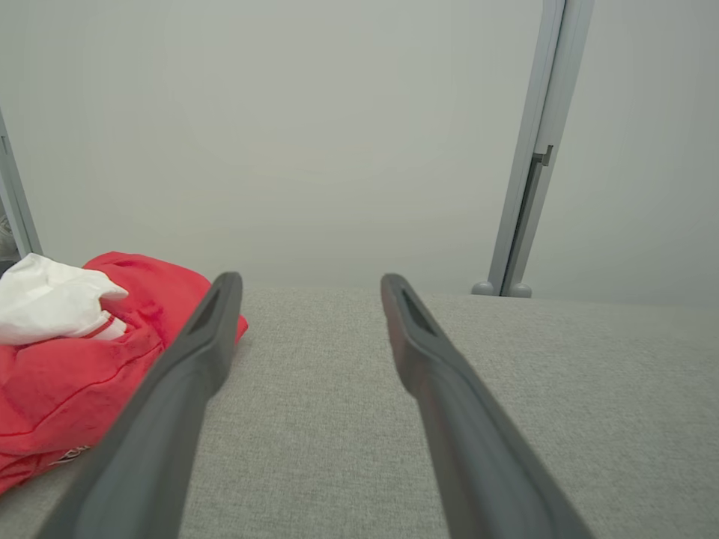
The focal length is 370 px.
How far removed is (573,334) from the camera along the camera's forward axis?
378 mm

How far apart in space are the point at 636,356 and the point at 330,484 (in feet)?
0.98

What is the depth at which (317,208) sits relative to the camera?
2.257 feet

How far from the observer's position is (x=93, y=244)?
74.3 centimetres

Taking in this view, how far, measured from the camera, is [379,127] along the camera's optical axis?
622 millimetres

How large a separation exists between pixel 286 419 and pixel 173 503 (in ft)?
0.69

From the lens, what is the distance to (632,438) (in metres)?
0.26

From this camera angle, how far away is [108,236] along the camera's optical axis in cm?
73.3

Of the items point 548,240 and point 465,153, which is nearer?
point 465,153

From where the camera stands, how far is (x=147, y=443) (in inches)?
2.29

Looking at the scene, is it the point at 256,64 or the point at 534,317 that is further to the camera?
the point at 256,64

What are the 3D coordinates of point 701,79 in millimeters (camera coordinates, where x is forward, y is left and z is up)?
(570, -517, 288)

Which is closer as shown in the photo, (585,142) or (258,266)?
(585,142)

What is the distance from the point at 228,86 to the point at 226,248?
12.05 inches

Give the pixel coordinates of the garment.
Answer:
[46,381]

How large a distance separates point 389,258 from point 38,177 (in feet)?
2.44

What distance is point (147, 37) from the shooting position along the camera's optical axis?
0.56 metres

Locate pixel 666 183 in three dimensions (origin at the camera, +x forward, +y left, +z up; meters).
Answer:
(0.642, -0.511, 0.144)
